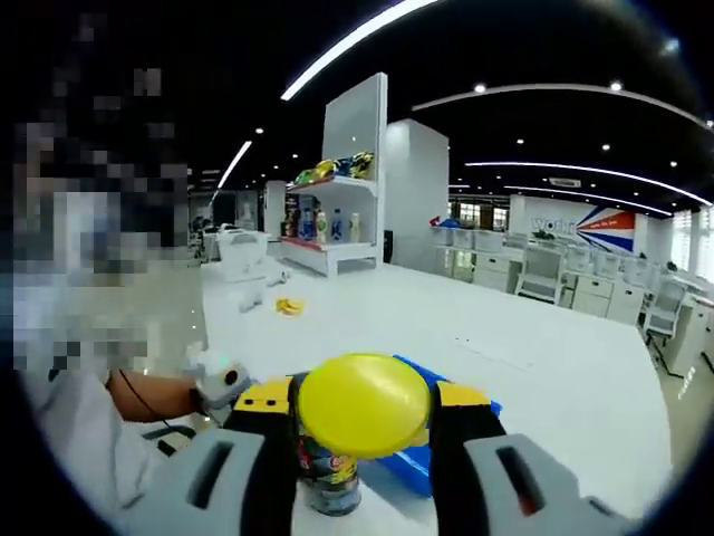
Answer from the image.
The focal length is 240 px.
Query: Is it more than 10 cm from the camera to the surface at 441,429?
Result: no
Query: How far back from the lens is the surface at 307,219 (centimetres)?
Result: 139.7 cm
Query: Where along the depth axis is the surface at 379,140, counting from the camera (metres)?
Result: 1.264 m
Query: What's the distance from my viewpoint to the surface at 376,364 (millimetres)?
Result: 103 mm
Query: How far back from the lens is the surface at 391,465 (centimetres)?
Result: 22.9 cm
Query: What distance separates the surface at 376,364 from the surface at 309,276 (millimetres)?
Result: 1188 mm
